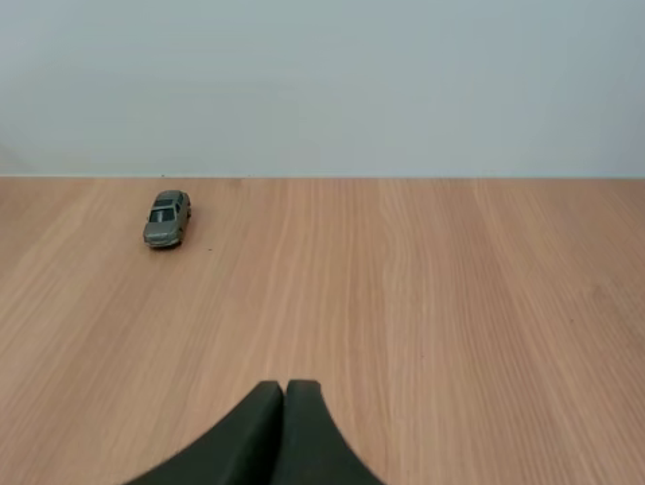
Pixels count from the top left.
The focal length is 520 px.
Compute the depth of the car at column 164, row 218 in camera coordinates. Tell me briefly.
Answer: Approximately 40.1 centimeters.
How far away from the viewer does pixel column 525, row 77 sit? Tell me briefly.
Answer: Depth: 43.2 centimeters.
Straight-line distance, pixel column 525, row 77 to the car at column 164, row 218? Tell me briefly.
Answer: I get 31.4 centimeters.
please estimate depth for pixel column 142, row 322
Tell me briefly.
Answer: Depth: 33.0 centimeters.
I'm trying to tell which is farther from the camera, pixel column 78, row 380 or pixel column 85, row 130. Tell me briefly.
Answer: Pixel column 85, row 130, I'd say.
